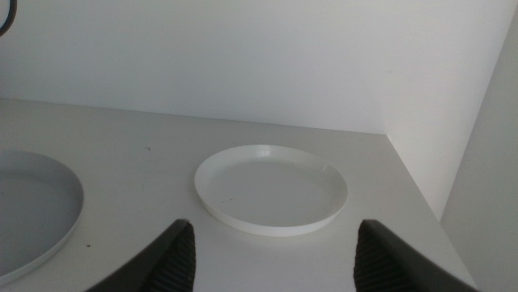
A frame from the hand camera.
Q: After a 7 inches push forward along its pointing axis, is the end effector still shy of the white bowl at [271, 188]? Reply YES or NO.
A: YES
